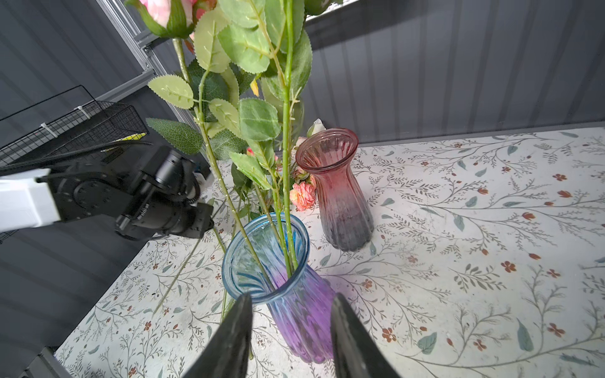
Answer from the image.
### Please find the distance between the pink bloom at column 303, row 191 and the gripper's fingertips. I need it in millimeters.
around 444 mm

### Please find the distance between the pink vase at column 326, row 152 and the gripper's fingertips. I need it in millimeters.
around 297 mm

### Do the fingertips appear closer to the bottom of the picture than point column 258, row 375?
no

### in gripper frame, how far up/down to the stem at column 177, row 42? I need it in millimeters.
up by 108 mm

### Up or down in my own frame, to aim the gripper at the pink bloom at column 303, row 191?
down

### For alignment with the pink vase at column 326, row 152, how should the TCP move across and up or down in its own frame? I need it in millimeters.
right by 65 mm, then down by 32 mm

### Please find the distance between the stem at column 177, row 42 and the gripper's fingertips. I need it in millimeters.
around 216 mm

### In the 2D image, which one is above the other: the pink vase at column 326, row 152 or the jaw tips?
the pink vase at column 326, row 152

